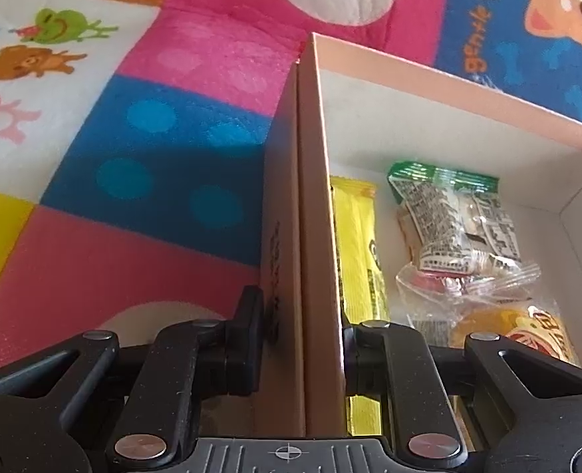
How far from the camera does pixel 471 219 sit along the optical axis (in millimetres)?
228

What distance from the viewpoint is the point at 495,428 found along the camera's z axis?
0.075 metres

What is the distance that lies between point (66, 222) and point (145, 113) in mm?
76

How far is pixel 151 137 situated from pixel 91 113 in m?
0.034

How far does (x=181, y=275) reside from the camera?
184 mm

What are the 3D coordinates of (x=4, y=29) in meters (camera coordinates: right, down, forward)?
(-0.197, -0.136, 0.277)

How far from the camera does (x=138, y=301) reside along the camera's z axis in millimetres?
171

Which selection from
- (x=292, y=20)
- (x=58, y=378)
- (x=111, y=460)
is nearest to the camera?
(x=111, y=460)

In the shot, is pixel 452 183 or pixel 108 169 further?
pixel 452 183

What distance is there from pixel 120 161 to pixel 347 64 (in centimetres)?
10.7

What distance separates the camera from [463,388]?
0.288 feet

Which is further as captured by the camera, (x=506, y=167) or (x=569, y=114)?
(x=569, y=114)

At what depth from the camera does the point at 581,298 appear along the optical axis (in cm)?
22.4

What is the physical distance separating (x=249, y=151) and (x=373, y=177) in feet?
0.199

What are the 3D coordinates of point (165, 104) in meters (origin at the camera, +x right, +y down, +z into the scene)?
(-0.063, -0.066, 0.238)

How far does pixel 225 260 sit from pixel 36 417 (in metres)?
0.131

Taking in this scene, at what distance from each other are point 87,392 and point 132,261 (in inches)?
4.30

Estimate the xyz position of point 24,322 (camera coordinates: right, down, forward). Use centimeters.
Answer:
(-9.0, 3.1, 15.1)

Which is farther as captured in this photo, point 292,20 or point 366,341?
point 292,20

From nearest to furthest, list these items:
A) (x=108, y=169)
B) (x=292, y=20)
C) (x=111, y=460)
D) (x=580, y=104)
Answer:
(x=111, y=460) < (x=108, y=169) < (x=292, y=20) < (x=580, y=104)

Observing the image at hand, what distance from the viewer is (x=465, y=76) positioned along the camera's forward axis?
340 mm

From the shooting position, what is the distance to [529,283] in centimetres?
21.4

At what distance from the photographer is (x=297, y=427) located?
0.101 meters
